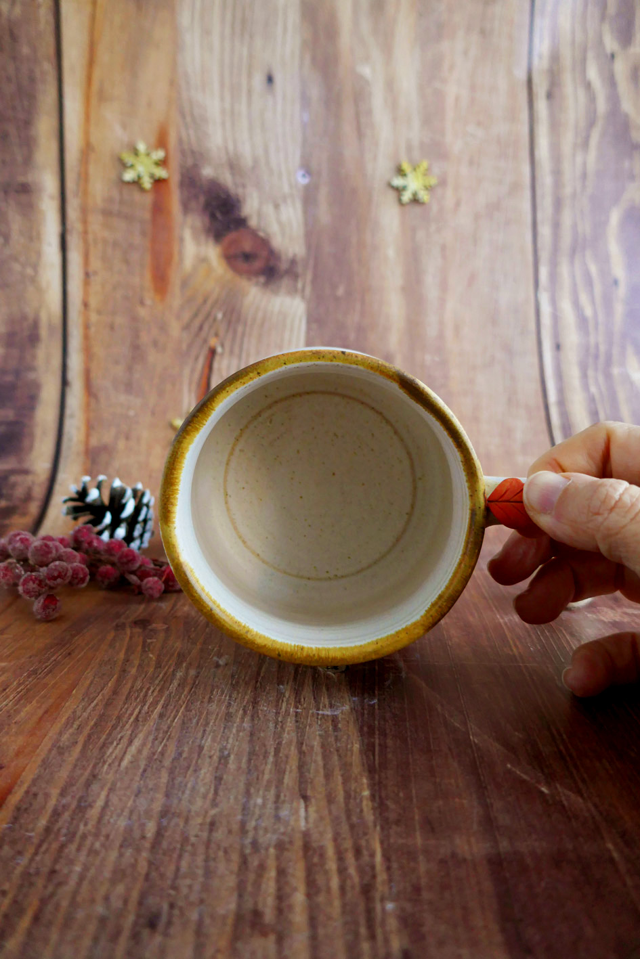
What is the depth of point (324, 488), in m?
0.174
